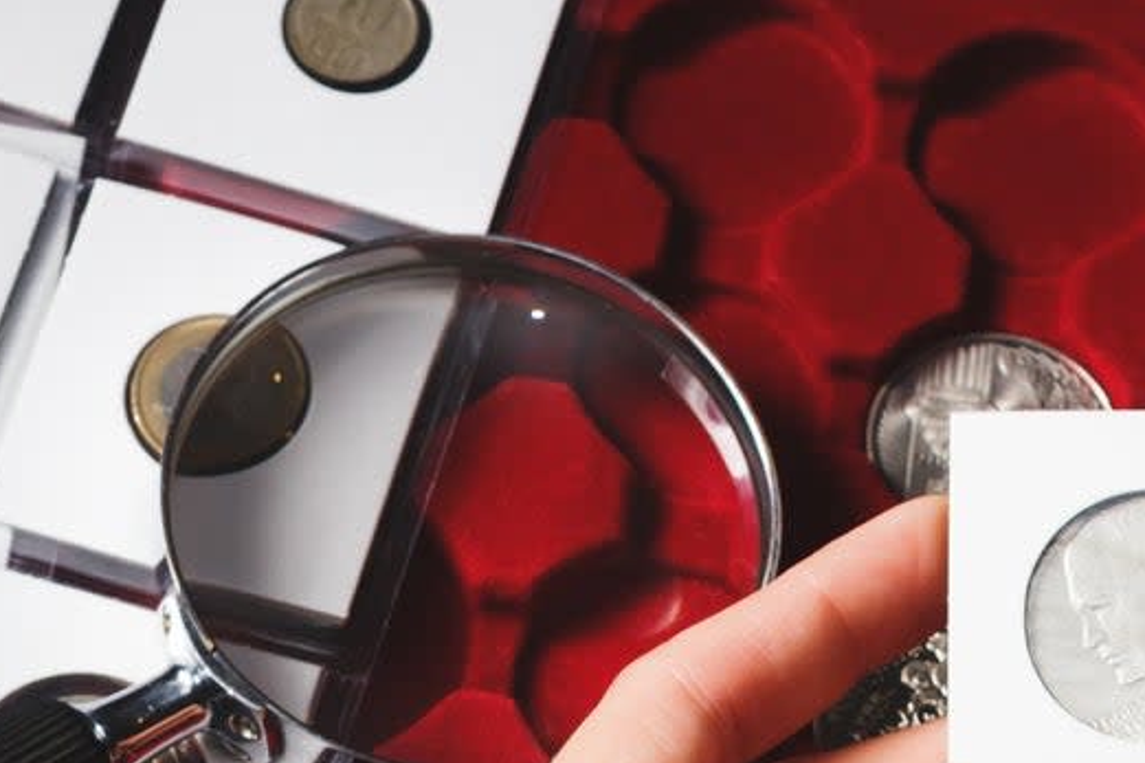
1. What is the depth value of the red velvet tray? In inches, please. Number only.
16.4
